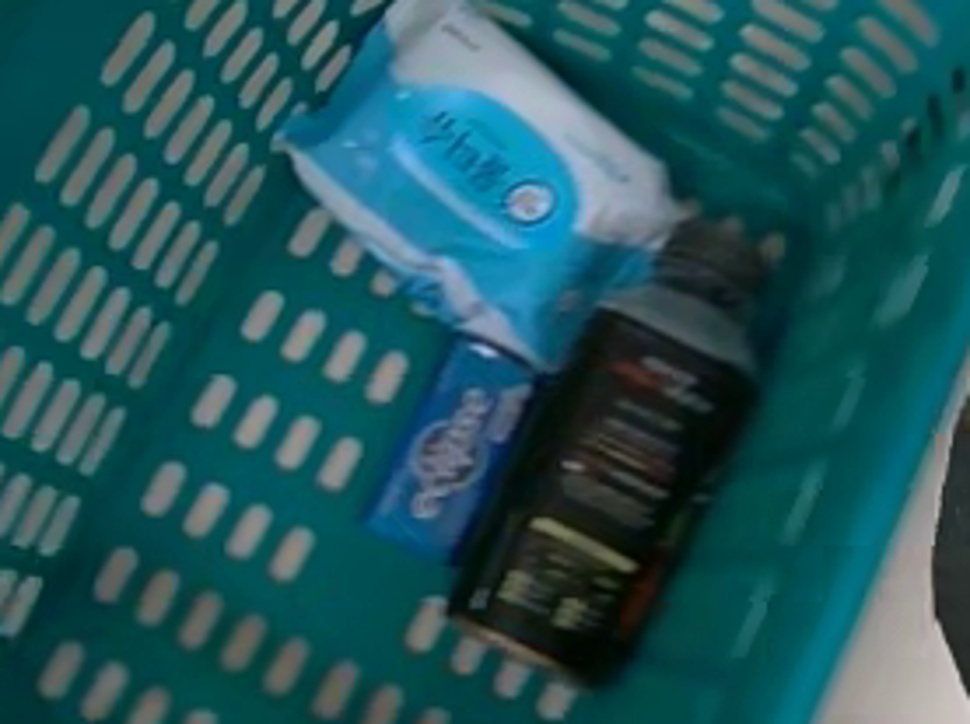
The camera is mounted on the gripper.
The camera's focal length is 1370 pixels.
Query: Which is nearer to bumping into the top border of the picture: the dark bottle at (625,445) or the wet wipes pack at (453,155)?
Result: the wet wipes pack
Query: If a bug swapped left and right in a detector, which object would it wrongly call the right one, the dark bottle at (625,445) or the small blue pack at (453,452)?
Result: the small blue pack
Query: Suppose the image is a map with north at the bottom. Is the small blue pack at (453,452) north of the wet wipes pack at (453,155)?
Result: yes
